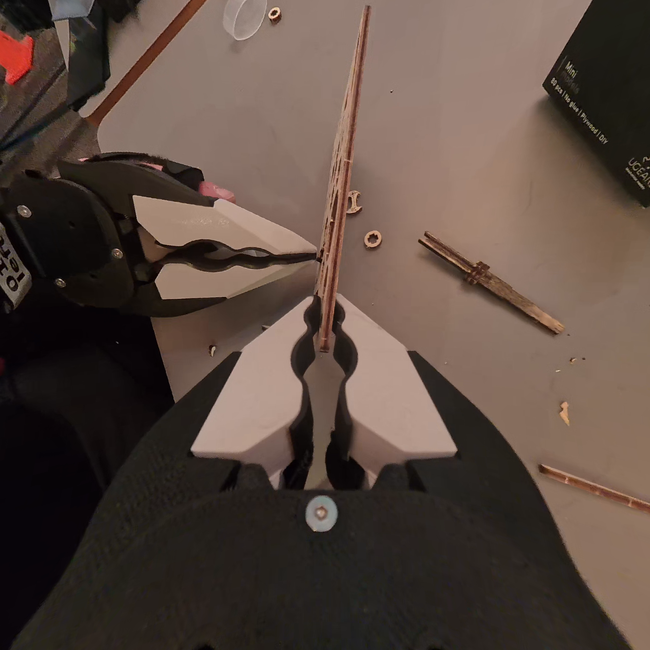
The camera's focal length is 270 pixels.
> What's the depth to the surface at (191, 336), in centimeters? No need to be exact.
That's 25 centimeters.
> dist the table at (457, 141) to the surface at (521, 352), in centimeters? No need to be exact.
About 14 centimeters.
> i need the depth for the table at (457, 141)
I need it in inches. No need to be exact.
Approximately 7 inches.
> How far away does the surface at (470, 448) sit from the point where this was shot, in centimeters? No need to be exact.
I'd say 6 centimeters.
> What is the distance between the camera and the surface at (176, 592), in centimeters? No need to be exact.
4 centimeters from the camera.
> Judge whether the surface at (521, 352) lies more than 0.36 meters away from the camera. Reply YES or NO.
NO
